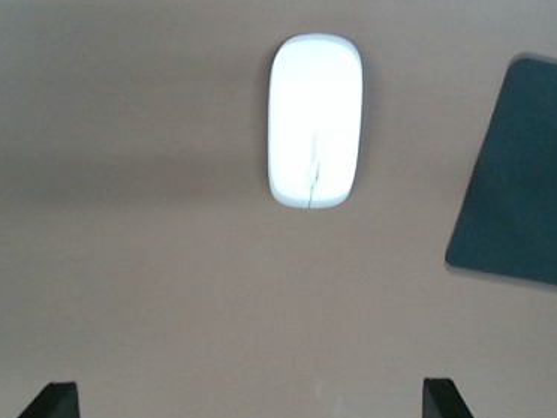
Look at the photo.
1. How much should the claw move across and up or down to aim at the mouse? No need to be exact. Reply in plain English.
27 millimeters right and 76 millimeters up in the end effector's frame.
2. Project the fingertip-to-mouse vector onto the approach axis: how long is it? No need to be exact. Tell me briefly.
About 216 millimeters.
